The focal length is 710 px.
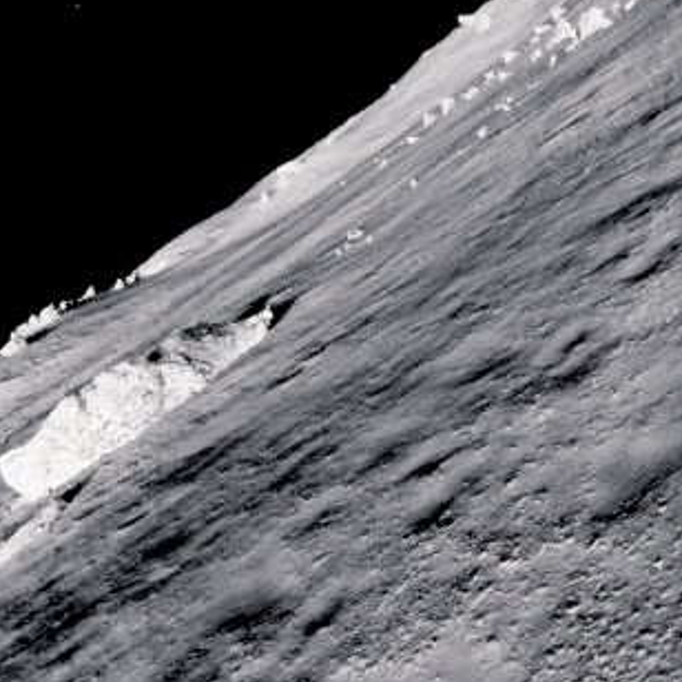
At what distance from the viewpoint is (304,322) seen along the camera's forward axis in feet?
72.8

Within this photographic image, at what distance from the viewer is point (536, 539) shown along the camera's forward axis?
5.77 meters

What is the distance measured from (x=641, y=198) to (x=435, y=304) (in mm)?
4281

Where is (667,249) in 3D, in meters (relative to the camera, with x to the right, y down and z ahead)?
(4.11, -1.20, 8.77)

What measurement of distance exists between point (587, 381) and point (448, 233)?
1192cm

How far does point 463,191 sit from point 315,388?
11.5 meters

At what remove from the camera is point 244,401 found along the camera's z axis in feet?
57.3

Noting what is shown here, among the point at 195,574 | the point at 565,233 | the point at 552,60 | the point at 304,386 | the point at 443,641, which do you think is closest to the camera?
the point at 443,641

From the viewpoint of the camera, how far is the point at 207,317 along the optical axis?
41383mm

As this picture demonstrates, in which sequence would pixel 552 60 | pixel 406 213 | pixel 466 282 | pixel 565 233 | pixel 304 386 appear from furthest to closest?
pixel 552 60 → pixel 406 213 → pixel 304 386 → pixel 466 282 → pixel 565 233

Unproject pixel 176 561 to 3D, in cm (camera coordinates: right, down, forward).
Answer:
(-236, 308, 1072)

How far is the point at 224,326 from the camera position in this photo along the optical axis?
26.2 metres

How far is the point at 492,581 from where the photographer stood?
18.7 feet

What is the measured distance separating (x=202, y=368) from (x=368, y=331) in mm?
9526

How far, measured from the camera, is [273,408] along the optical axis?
49.5ft

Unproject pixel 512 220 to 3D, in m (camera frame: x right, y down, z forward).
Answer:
(3.74, -2.69, 15.13)

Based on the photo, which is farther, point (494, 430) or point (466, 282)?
point (466, 282)

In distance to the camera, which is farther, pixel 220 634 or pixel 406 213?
pixel 406 213

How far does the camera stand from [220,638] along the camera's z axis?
7.77 metres

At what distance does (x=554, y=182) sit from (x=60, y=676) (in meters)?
12.8

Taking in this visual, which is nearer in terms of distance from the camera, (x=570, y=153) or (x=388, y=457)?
(x=388, y=457)

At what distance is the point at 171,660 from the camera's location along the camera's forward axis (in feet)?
26.4

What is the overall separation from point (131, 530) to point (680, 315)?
34.4 feet
